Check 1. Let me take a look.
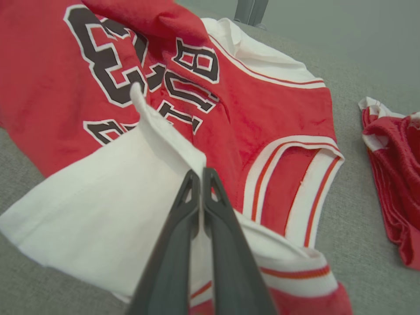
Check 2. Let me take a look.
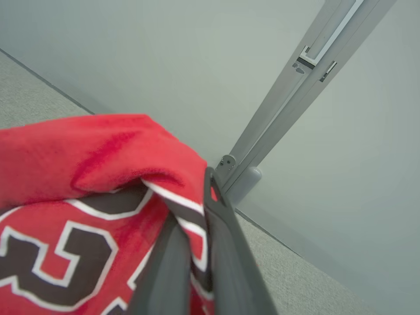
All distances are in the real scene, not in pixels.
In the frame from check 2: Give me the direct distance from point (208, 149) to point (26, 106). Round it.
0.37 m
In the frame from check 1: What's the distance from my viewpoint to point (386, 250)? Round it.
0.17 m
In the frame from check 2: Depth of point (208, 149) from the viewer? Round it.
0.54 m
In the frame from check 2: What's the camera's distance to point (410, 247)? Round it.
0.47 m
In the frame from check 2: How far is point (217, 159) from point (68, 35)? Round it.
0.50 m
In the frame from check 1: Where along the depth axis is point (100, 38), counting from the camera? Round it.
0.16 m
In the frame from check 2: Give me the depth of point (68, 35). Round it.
0.51 m
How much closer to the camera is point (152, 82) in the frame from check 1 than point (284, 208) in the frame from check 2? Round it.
0.35 m
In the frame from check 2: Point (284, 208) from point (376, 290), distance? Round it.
0.32 m
